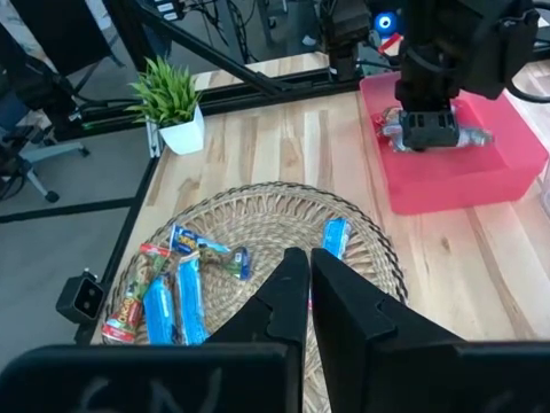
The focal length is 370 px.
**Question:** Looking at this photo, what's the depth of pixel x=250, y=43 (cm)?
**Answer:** 244.2 cm

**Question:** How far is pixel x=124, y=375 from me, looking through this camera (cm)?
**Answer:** 3.4 cm

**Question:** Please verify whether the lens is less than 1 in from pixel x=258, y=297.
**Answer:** No

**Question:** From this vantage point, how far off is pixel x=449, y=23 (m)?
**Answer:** 0.312 m

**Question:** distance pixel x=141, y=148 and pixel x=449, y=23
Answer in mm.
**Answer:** 2120 mm

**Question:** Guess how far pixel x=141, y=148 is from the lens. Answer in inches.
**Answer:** 86.8 in

